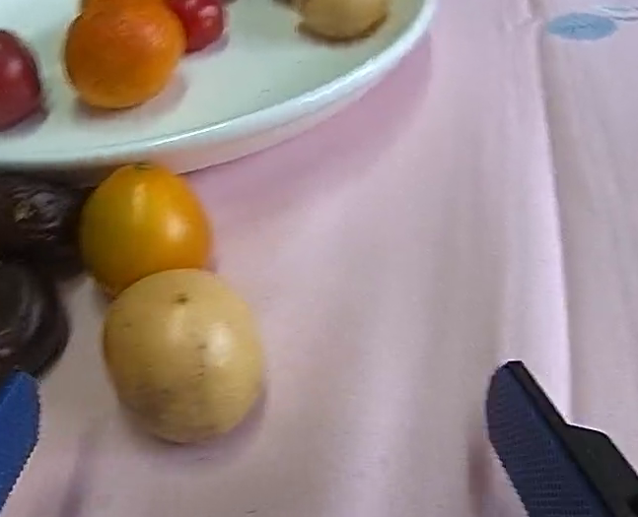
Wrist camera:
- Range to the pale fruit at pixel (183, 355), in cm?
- 12.8 centimeters
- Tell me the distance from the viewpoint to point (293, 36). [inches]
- 10.3 inches
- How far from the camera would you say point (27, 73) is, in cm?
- 20.8 centimeters
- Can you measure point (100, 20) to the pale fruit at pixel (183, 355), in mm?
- 140 millimeters
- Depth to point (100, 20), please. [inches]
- 7.9 inches
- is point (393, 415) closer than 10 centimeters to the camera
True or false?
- false
